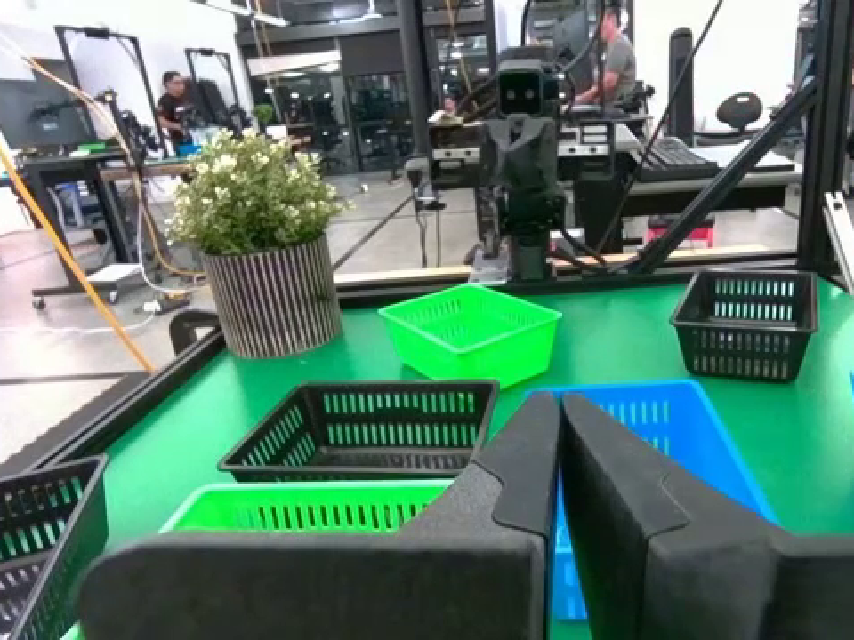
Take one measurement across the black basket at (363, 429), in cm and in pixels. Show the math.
True size ≈ 15.8 cm
Edges: (251, 433), (485, 428)
Size in the image = √((485 - 251)² + (433 - 428)²) = 234 px
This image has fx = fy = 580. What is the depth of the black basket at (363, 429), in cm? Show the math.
Distance = focal length · true size / size in the image = 580 · 15.8 / 234 = 39.2 cm
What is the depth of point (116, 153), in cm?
344.4
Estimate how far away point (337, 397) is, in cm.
43.2
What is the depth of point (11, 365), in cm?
270.2
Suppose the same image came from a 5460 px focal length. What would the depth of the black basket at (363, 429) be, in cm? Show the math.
Distance = focal length · true size / size in the image = 5460 · 15.8 / 234 = 368.7 cm
